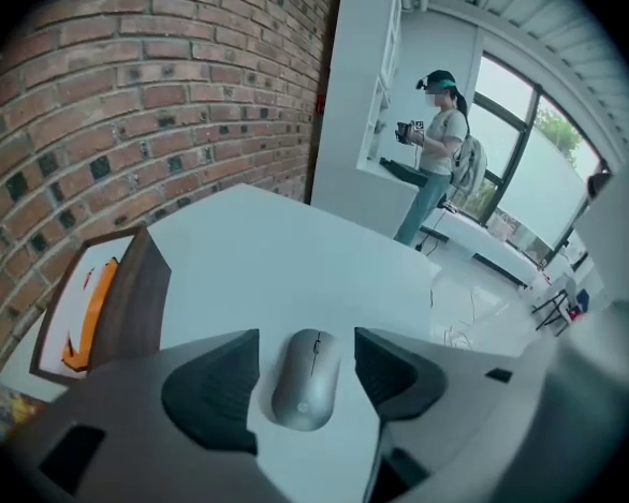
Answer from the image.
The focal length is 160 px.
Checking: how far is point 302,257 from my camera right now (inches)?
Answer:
11 in
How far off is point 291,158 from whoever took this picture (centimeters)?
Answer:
76 cm
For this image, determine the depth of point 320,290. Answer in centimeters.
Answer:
25 cm
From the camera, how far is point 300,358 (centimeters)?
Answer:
15 cm
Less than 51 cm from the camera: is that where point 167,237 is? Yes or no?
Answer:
Yes
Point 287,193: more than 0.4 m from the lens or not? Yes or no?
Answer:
Yes
